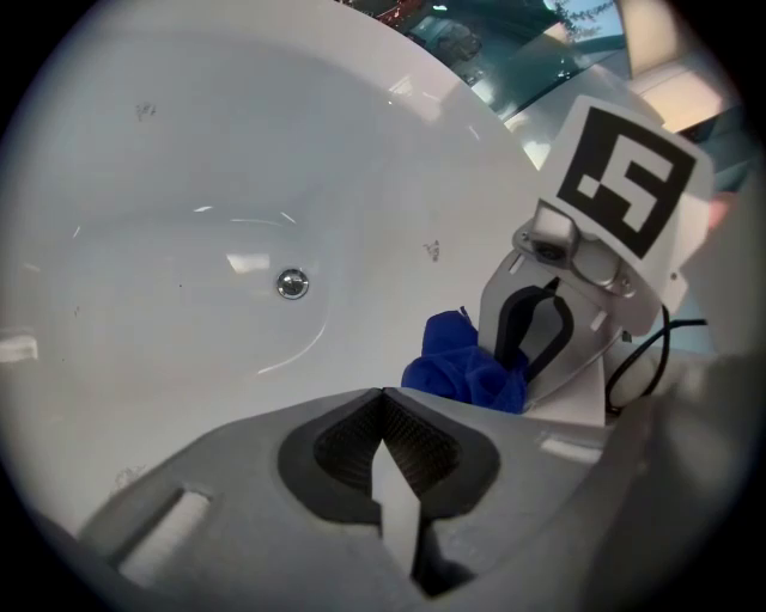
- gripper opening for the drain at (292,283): 0.071 m
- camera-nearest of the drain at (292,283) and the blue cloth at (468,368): the blue cloth
